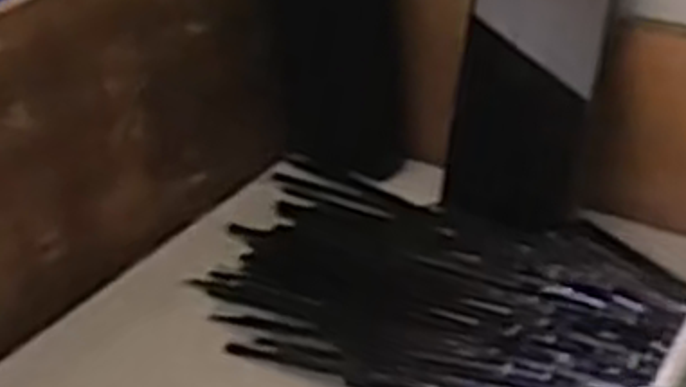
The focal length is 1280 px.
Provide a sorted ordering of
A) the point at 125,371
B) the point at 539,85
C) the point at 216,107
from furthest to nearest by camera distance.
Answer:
the point at 216,107 → the point at 539,85 → the point at 125,371

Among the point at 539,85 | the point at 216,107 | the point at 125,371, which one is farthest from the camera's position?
the point at 216,107

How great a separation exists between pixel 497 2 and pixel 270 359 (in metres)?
0.211

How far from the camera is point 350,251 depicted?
64.1 cm

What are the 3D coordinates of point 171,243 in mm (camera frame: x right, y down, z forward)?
(-89, 26, 672)

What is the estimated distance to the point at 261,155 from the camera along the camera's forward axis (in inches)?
28.94

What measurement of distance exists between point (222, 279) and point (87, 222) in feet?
0.236

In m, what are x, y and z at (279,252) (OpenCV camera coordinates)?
(-0.032, 0.030, 0.654)

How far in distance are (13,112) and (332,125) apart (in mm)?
191

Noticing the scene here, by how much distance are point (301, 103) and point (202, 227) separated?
0.291 ft

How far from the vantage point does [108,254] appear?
65.0cm

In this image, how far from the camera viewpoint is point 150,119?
25.69 inches

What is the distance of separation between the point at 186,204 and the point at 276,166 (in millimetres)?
69

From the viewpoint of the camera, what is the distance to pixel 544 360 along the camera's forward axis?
52.1 cm

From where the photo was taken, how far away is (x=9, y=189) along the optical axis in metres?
0.590

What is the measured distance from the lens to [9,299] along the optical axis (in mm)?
602

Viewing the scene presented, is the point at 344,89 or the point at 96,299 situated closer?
the point at 96,299

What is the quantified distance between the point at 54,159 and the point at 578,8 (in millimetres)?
261

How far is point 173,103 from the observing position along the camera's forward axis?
2.186 feet

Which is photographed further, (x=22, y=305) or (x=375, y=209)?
(x=375, y=209)

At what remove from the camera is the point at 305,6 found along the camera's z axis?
2.232 ft

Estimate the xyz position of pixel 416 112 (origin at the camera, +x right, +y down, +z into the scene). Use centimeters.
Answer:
(4.0, -4.4, 69.3)
